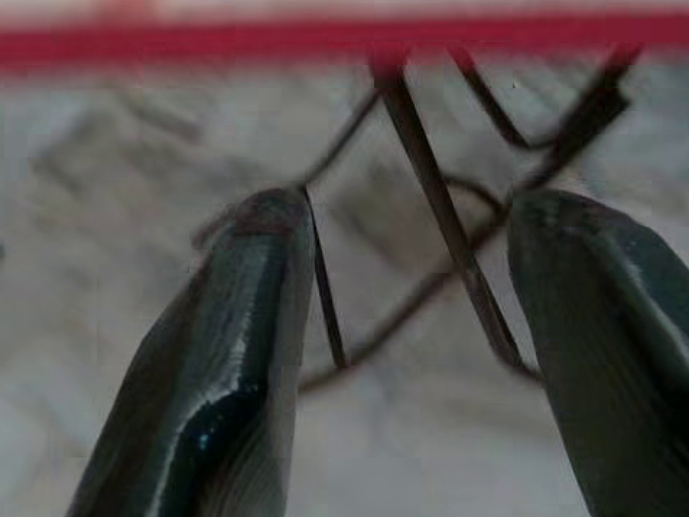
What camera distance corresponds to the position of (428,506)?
83.4 cm

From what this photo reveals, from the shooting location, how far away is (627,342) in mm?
63

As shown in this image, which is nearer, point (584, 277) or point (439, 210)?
point (584, 277)

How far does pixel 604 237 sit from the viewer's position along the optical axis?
7.3 centimetres

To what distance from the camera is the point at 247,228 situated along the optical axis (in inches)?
2.88

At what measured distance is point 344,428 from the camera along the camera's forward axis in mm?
888

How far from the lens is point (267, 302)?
0.207 feet

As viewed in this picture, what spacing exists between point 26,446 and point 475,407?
2.231 ft

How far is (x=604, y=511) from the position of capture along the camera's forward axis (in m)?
0.073

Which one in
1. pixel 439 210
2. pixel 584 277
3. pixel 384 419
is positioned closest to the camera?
pixel 584 277

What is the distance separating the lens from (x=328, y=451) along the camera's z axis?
0.865 metres

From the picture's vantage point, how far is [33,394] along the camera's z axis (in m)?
0.889

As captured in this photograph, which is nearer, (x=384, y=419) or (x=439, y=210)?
(x=439, y=210)

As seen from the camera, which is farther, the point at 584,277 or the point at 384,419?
the point at 384,419

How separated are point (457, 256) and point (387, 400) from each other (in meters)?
0.397

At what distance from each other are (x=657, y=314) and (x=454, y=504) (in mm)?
857

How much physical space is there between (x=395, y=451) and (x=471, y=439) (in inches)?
4.72

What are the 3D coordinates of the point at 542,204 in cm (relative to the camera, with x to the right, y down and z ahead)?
(3.1, -0.9, 9.1)

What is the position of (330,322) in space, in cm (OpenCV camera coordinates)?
(-2.2, 9.1, 83.8)

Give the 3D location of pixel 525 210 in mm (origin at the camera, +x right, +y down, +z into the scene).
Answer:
(29, -8, 95)

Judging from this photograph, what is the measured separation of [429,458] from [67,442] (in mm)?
537

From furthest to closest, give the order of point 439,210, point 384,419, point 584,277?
1. point 384,419
2. point 439,210
3. point 584,277
